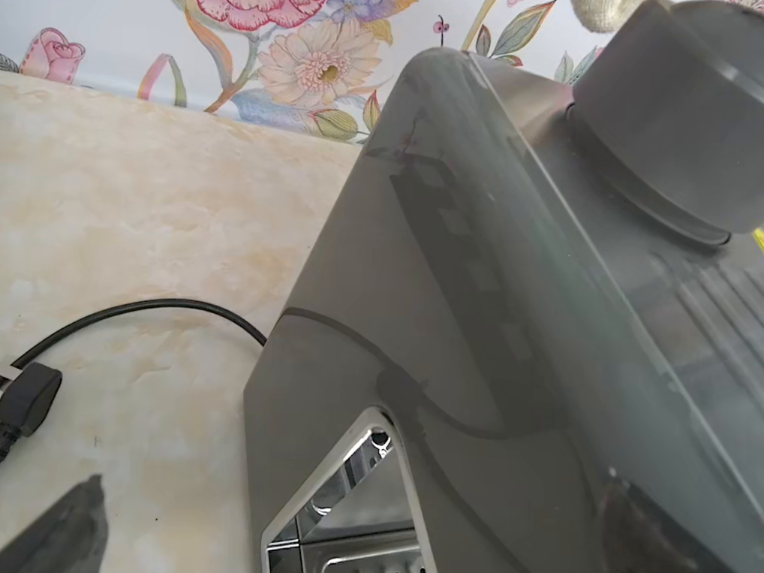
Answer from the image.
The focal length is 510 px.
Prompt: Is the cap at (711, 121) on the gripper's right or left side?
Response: Right, I think.

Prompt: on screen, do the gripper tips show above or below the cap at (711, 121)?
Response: In the photo, the gripper tips are below the cap at (711, 121).

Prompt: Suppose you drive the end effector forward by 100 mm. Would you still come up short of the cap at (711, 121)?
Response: No.

